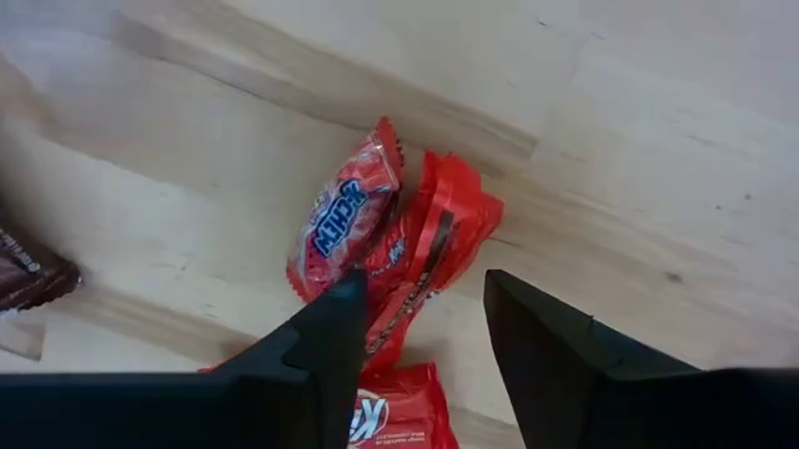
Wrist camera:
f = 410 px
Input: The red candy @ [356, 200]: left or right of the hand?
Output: Left.
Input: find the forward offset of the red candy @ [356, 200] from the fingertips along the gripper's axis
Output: 1.2cm.
